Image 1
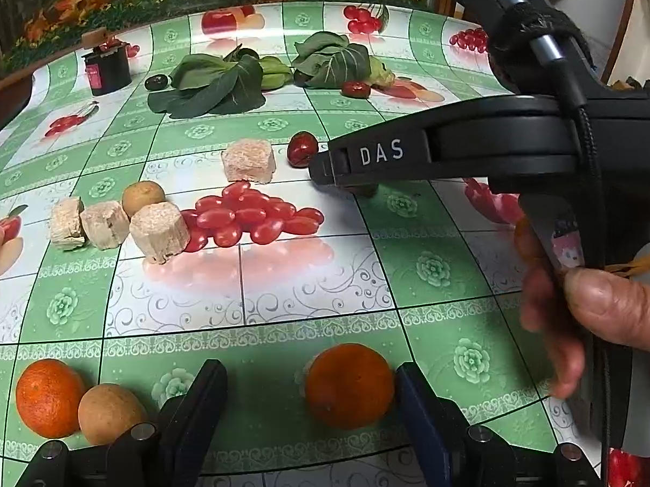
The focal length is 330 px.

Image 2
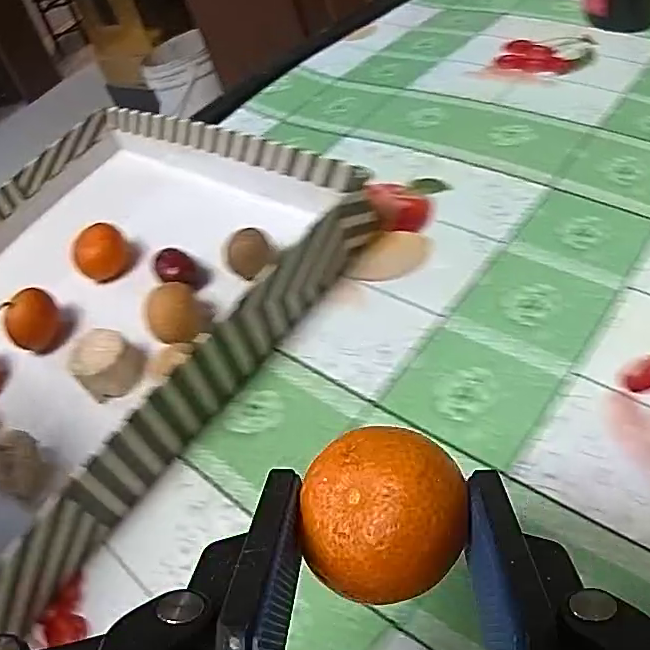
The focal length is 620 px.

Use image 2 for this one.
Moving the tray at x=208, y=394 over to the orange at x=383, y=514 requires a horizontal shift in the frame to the right.
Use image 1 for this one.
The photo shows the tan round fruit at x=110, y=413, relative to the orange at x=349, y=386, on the left.
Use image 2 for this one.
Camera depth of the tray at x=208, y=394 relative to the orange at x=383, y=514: farther.
